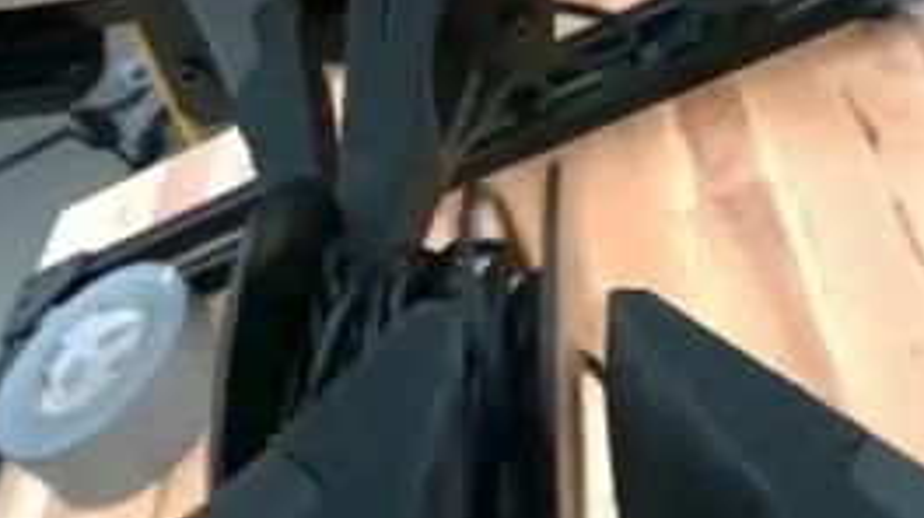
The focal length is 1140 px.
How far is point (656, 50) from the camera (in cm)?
64.9
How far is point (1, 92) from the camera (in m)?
0.21
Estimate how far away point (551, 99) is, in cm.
67.9
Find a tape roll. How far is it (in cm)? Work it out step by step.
Pixel: (110, 379)
Edges: (26, 471), (197, 301)
Apparent span = √((197 − 26)² + (471 − 301)²) = 241 px
True span ≈ 13.2 cm
Distance from the camera = focal length × true span / apparent span = 1140 × 13.2 / 241 = 62.4 cm
